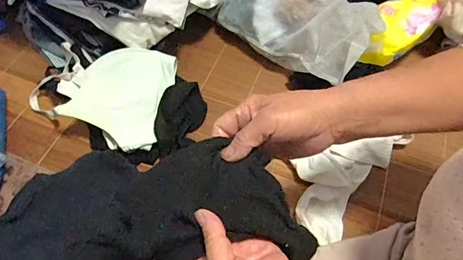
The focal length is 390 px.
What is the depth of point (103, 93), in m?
0.564
